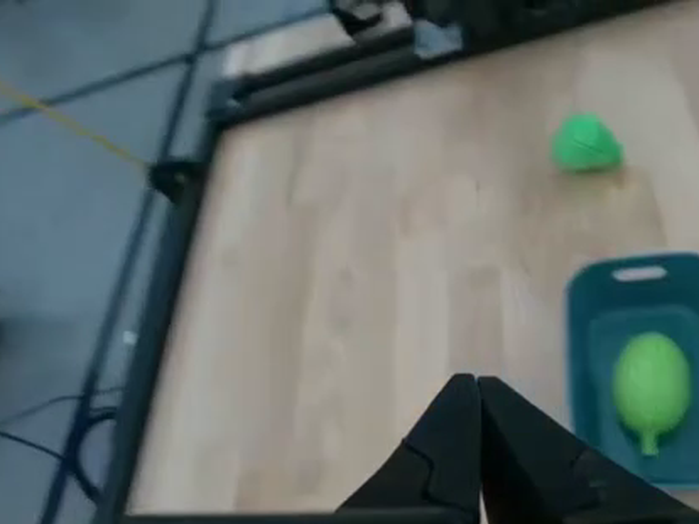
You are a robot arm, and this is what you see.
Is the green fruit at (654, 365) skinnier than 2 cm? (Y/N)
N
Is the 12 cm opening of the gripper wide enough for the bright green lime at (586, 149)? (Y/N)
Y
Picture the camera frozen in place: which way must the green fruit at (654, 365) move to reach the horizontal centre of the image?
left
